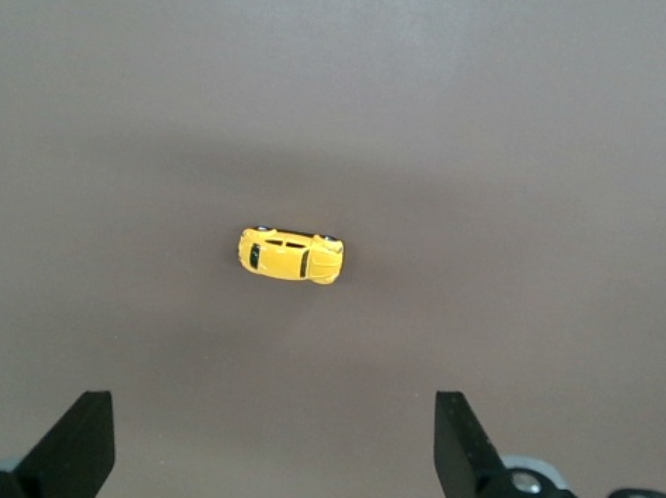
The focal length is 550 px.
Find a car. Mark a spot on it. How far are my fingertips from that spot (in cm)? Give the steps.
Where the fingertips would meet: pixel (275, 402), depth: about 16.4 cm
Car: pixel (269, 252), depth: about 53.5 cm
Ahead = object depth - fingertip depth = 53.5 - 16.4 = 37.1 cm
Right of the fingertips: about -2.9 cm
Down from the fingertips: about -0.7 cm
Straight-line distance = sqrt(ahead^2 + right^2 + down^2) = sqrt(37.1^2 + (-2.9)^2 + (-0.7)^2) = 37.2 cm
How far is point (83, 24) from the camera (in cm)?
52.8
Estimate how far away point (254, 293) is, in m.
0.584
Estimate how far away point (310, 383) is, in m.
0.604
